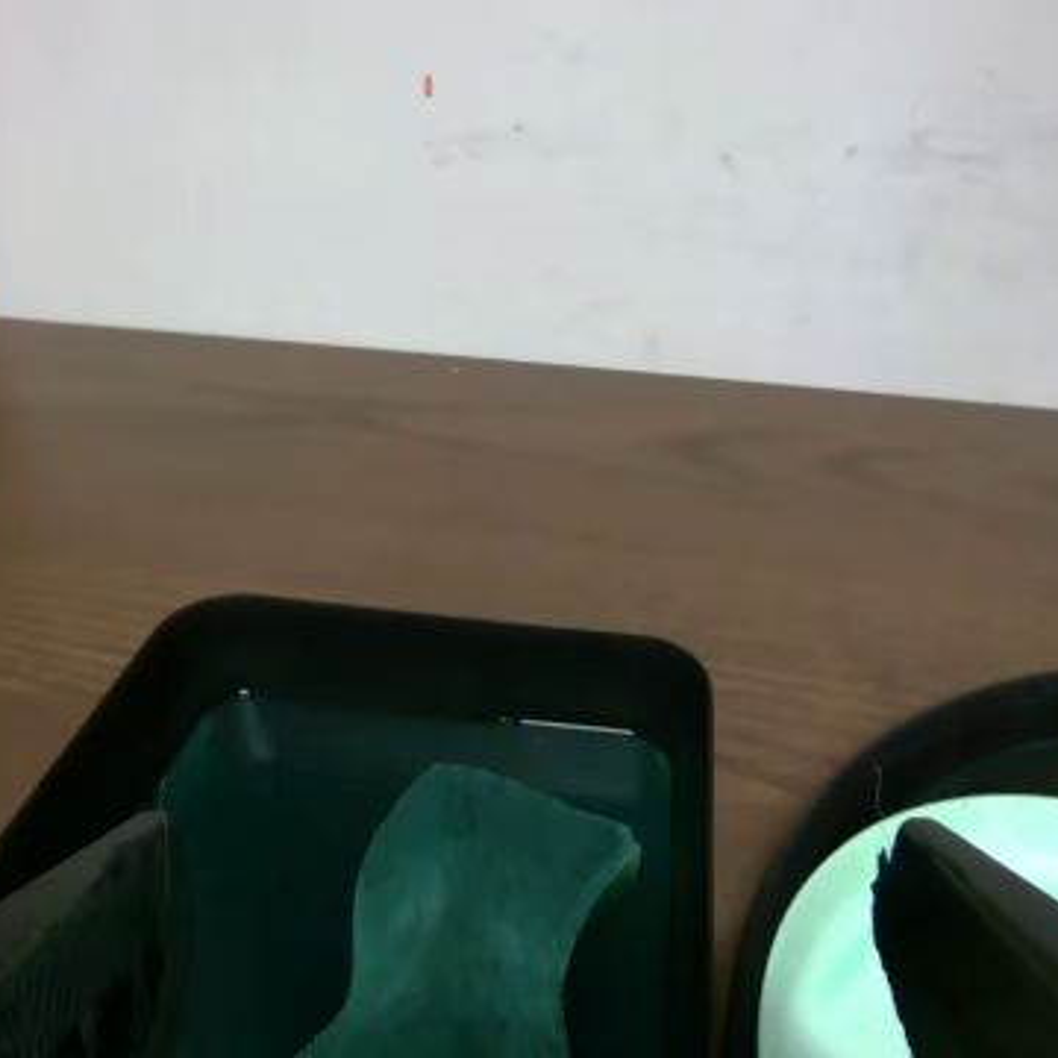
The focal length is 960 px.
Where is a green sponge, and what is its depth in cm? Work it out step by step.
Location: (492, 865)
Edges: (355, 897), (561, 976)
Size in pixels = √((561 − 355)² + (976 − 897)²) = 221 px
Actual size ≈ 5.8 cm
Distance = focal length × actual size / size in pixels = 960 × 5.8 / 221 = 25.2 cm
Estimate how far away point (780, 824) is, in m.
0.309
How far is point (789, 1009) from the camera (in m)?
0.236
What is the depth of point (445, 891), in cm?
24.9
